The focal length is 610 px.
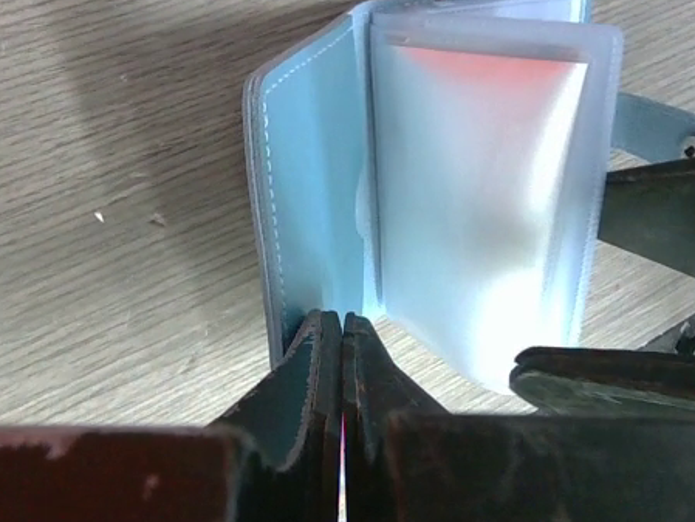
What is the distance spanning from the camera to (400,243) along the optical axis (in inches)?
7.10

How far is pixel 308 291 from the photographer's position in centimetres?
14.5

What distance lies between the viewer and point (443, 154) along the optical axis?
0.16 m

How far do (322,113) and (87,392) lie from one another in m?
0.11

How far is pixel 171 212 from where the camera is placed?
16.6 centimetres

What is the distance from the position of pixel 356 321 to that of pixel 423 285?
0.05 meters

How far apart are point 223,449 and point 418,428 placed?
0.01m

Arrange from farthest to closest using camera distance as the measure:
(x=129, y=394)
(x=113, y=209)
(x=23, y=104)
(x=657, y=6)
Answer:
(x=657, y=6)
(x=129, y=394)
(x=113, y=209)
(x=23, y=104)

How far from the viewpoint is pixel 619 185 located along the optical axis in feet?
0.50

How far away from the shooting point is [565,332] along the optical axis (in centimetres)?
16.1

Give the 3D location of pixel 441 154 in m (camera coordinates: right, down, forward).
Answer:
(0.024, -0.028, 0.156)

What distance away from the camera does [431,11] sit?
169mm

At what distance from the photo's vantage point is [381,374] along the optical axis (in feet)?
0.32

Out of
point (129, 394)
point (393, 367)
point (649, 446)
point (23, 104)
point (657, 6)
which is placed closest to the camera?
point (649, 446)

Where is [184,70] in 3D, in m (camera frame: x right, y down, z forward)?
(-0.041, -0.048, 0.151)

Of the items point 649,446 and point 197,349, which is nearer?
point 649,446

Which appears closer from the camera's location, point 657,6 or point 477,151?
point 477,151

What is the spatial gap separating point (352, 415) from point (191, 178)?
10.3 centimetres

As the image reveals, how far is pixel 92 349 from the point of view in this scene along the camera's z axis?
17.3 centimetres

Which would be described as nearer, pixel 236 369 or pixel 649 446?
pixel 649 446

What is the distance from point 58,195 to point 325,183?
0.07m

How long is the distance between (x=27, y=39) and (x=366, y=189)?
93mm

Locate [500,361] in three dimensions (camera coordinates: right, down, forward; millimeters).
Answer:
(43, 28, 169)
